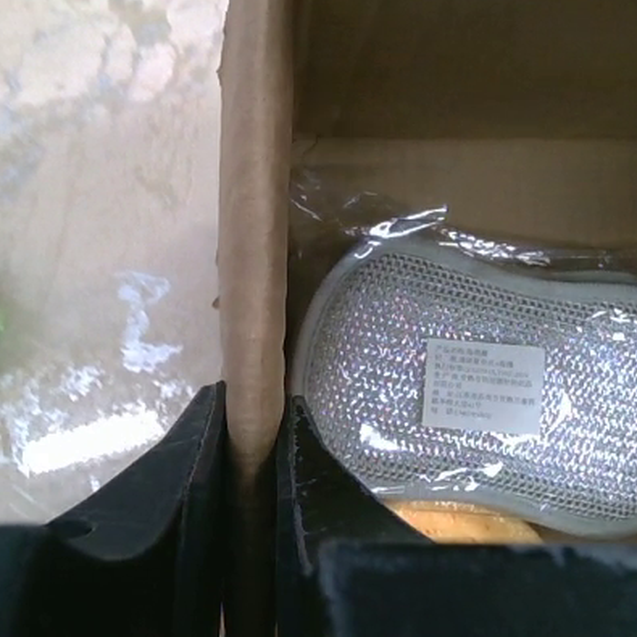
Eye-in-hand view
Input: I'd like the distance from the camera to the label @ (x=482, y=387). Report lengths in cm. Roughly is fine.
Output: 22
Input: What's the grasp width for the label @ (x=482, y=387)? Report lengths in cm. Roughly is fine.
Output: 4
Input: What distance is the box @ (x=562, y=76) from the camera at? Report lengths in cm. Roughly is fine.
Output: 21
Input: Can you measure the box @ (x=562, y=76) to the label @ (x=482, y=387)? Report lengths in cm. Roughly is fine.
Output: 11
